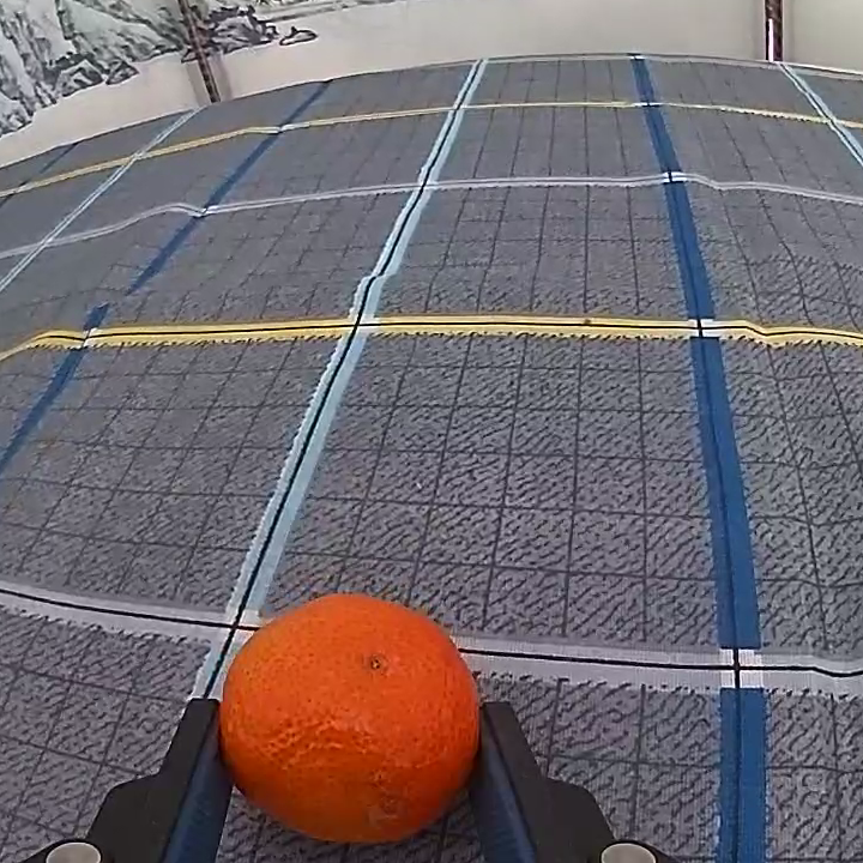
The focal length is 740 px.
Which lies at a shorter distance from the camera: the plaid tabletop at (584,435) or the dimpled tangerine?
Answer:
the dimpled tangerine
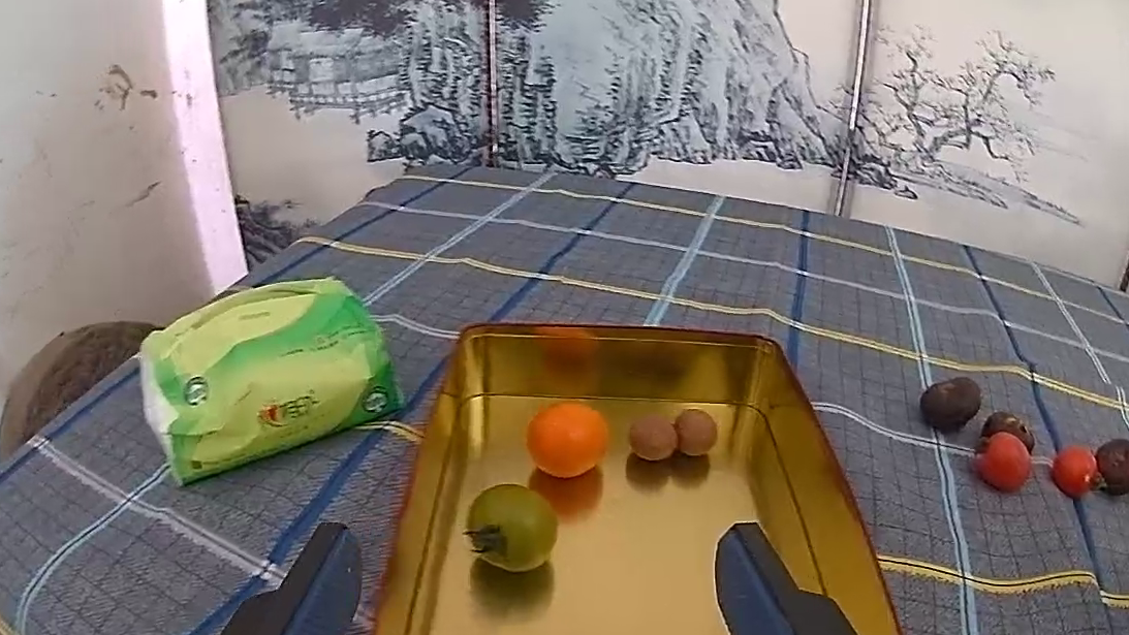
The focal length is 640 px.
Which lies at a shorter distance from the camera: the green tomato or the checked cloth?
Answer:
the green tomato
